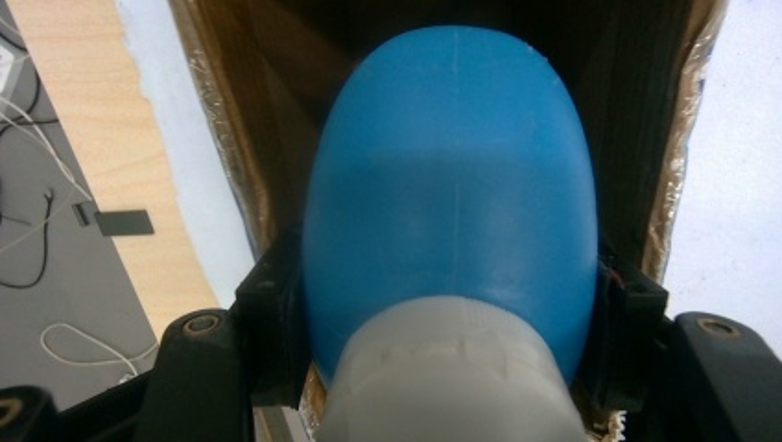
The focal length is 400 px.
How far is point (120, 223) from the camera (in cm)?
31.5
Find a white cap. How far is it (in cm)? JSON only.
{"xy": [449, 376], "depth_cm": 5.2}
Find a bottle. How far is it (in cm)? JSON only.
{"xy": [452, 218], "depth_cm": 6.9}
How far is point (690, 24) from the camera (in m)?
0.074
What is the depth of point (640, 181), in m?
0.091
